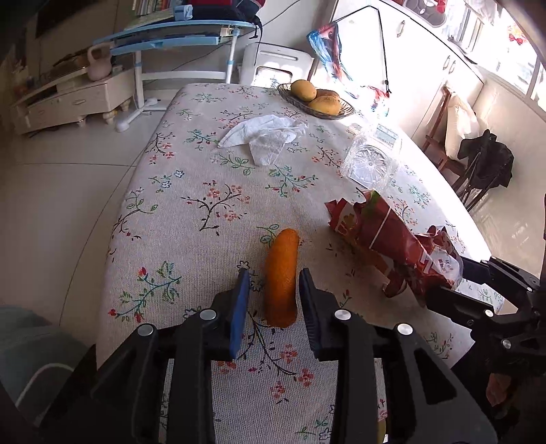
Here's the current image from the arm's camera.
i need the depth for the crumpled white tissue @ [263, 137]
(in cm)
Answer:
21 cm
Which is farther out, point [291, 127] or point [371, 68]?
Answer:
point [371, 68]
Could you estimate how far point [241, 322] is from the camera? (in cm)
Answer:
8 cm
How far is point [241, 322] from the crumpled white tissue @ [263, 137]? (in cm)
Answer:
19 cm
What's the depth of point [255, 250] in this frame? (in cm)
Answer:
14 cm
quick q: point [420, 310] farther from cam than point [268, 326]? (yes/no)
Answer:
yes
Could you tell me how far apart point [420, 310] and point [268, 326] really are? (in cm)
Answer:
13 cm
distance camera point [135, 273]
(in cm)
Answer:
11 cm
